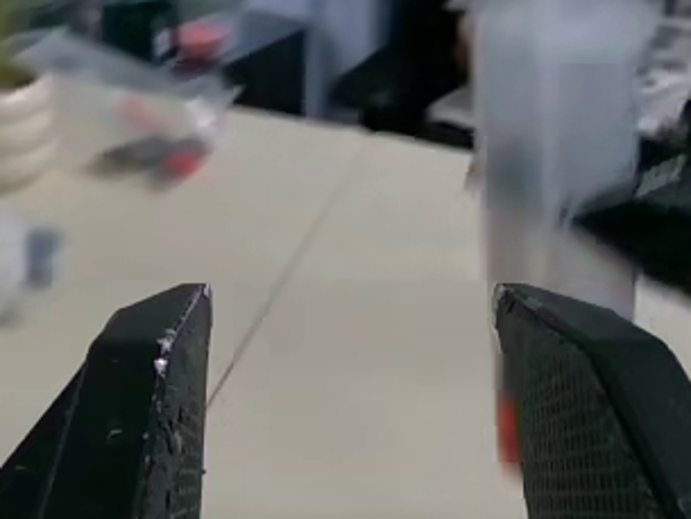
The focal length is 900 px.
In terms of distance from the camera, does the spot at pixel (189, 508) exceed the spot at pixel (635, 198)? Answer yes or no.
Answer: no
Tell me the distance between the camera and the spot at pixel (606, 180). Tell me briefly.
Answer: Estimated at 20.8 centimetres.
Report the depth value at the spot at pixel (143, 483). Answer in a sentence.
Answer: The spot at pixel (143, 483) sits about 6.5 centimetres away.
